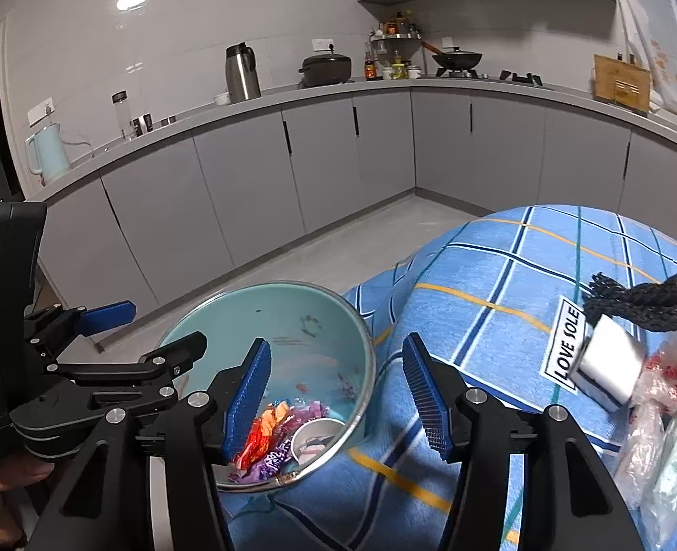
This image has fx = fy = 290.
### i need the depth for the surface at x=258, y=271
140.8 centimetres

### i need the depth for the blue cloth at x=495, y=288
23.7 centimetres

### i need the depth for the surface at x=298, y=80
159.1 centimetres

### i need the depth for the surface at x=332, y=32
152.7 centimetres

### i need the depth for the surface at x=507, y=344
18.7 centimetres

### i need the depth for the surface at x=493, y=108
112.7 centimetres

